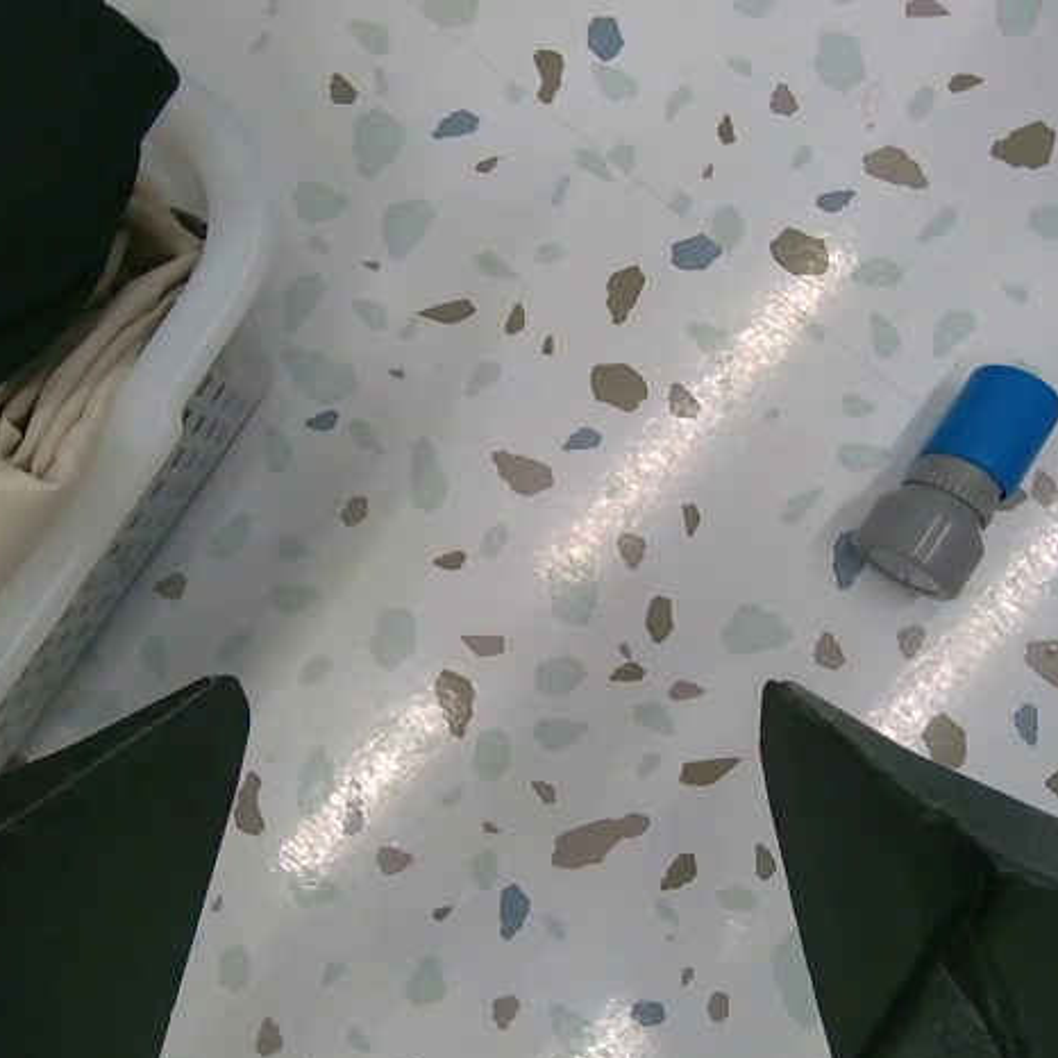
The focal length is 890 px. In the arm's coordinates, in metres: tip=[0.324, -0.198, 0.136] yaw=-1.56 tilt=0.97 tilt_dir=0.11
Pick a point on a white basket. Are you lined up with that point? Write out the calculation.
White basket: at (76, 580)
Spot straight below the gripper: (572, 682)
Error right in the image ≈ -0.093 m
Error up in the image ≈ 0.022 m
Image right, in the arm's axes = (cos(yaw), sin(yaw)) = (cos(-1.56), sin(-1.56)) = (0.011, -1.000)
Image up, in the arm's axes = (-sin(yaw), cos(yaw)) = (1.000, 0.011)
Move = error right · image right + error up · image up = -0.093 · (0.011, -1.000) + 0.022 · (1.000, 0.011) = (0.021, 0.093) m
New position = tip + move = (0.324, -0.198) + (0.021, 0.093) = (0.345, -0.105) m
Distance to move = √(0.021² + 0.093²) = 0.095 m
Lined up (within 0.02 m)? 0.095 ≥ 0.02, so no
